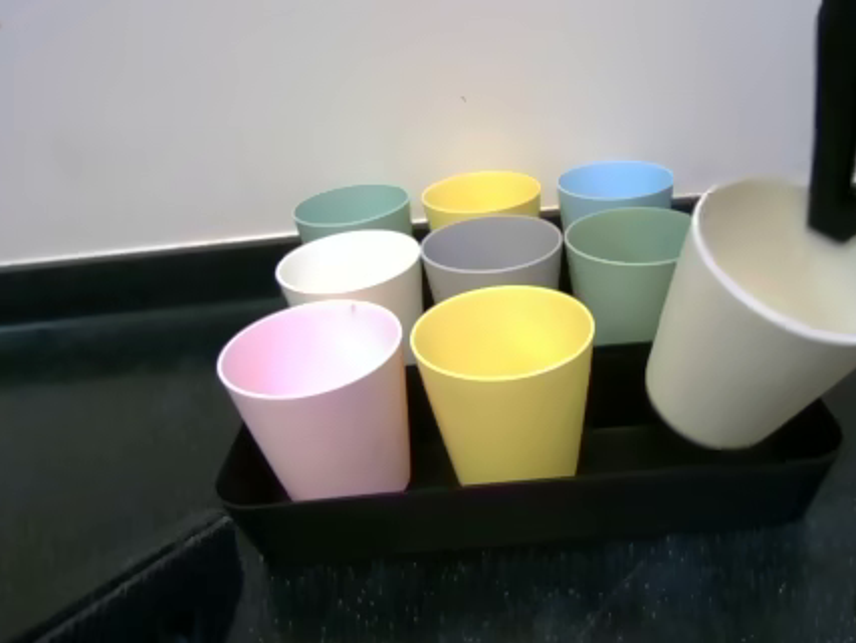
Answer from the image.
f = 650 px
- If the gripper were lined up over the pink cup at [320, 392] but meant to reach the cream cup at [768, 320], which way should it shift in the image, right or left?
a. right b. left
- a
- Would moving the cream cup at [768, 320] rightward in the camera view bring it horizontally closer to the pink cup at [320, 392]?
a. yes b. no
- b
